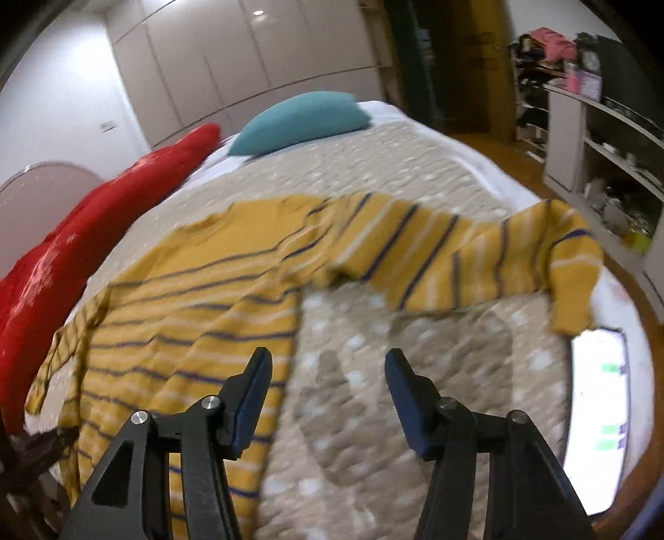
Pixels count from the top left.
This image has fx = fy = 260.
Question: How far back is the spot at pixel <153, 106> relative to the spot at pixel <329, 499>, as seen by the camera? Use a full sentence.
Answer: The spot at pixel <153, 106> sits deeper in the scene than the spot at pixel <329, 499>, by 138.1 cm.

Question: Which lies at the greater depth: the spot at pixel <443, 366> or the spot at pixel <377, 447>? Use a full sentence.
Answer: Between the spot at pixel <377, 447> and the spot at pixel <443, 366>, the one that lies farther from the camera is the spot at pixel <443, 366>.

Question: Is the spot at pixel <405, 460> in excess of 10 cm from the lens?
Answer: yes

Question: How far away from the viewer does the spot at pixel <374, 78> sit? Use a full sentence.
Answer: The spot at pixel <374, 78> appears at a camera distance of 158.4 cm.

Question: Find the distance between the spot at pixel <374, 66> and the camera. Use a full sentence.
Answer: In camera coordinates, the spot at pixel <374, 66> has a depth of 149.2 cm.

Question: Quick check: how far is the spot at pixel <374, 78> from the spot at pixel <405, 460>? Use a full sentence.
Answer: Taking depth into account, the spot at pixel <374, 78> and the spot at pixel <405, 460> are 234.7 cm apart.

